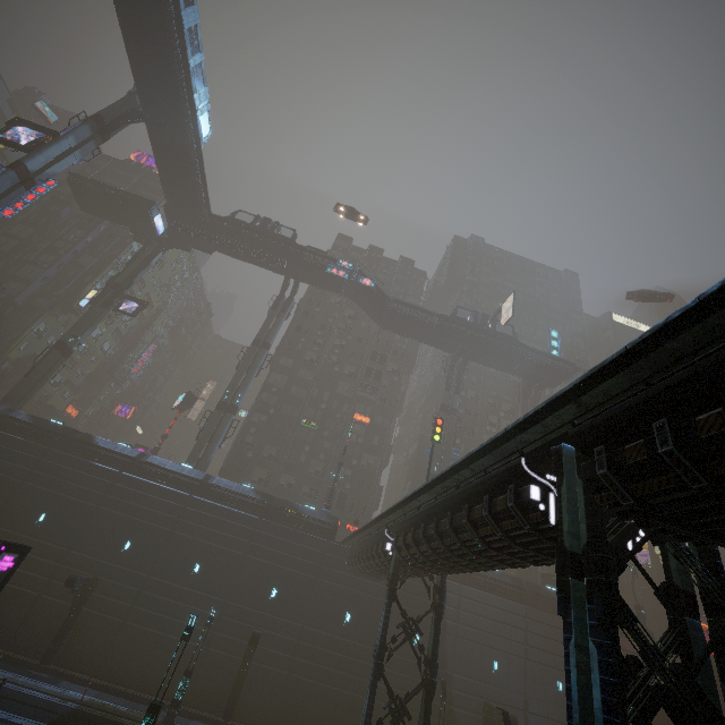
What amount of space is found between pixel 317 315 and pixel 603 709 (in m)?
52.2

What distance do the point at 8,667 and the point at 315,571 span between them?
18.5m

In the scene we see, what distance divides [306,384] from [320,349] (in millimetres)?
6302

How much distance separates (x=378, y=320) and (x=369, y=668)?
3478 cm

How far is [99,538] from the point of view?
27328mm

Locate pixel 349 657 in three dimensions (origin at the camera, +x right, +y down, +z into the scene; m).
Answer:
(-0.96, 21.76, 26.73)

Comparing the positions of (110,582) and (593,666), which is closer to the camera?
(593,666)

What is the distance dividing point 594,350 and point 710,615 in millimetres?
73556

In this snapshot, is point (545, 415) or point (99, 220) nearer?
point (545, 415)

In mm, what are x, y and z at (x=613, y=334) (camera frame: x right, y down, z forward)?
(47588, -5264, 68750)

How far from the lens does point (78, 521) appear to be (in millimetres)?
27609

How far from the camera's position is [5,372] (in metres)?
44.9

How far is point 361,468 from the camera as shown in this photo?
4591 cm

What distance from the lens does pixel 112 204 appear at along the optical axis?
46406 millimetres

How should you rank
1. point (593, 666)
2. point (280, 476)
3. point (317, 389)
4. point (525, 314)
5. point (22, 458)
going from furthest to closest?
point (525, 314) → point (317, 389) → point (280, 476) → point (22, 458) → point (593, 666)

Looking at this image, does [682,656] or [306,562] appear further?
[306,562]

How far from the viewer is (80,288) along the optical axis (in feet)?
166

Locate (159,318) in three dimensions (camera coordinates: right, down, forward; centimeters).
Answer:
(-4039, -866, 7200)

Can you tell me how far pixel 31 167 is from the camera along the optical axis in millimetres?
28234

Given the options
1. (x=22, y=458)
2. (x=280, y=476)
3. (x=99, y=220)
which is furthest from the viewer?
(x=99, y=220)

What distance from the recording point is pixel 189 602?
26.4m

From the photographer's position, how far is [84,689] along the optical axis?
69.7 feet

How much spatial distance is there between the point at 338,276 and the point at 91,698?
136ft
